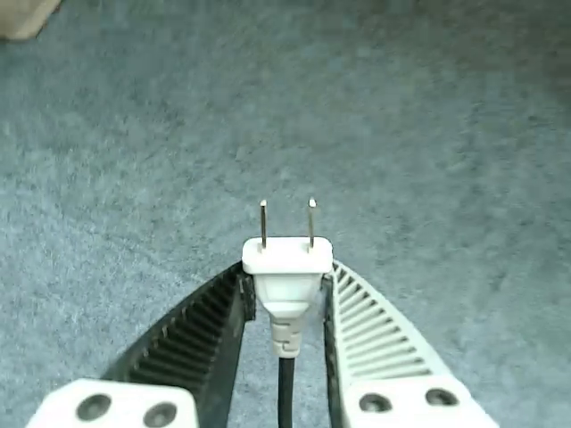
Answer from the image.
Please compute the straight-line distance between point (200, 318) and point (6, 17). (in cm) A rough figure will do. Looks like 26cm.
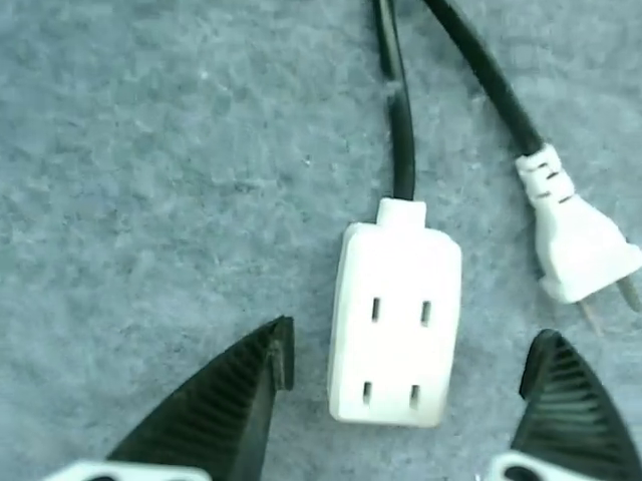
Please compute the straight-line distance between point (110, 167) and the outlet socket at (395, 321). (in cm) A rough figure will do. Looks like 8cm.
